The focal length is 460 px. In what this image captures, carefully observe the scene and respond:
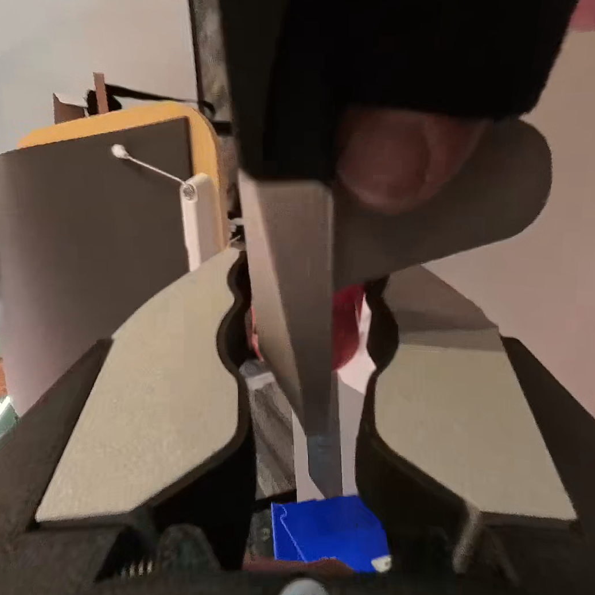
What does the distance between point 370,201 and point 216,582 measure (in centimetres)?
5.8

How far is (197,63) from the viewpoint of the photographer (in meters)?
4.48

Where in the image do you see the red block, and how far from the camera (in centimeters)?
[348, 325], 11.4 centimeters

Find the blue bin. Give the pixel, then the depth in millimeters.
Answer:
(330,537), 460 millimeters

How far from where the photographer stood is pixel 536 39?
0.209 feet

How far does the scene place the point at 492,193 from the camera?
3.38 inches

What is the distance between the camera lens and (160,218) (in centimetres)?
38.3

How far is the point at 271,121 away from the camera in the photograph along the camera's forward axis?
0.225ft

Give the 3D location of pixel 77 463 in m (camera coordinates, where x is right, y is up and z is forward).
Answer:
(-0.032, -0.024, 0.070)

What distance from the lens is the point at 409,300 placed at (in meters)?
0.10

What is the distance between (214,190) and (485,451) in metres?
0.33

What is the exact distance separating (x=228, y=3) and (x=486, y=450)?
0.07 m

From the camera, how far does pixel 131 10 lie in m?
4.24

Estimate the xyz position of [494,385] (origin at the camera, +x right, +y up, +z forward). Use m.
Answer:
(0.035, -0.015, 0.080)

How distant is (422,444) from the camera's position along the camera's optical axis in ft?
0.23

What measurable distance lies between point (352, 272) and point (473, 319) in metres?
0.03
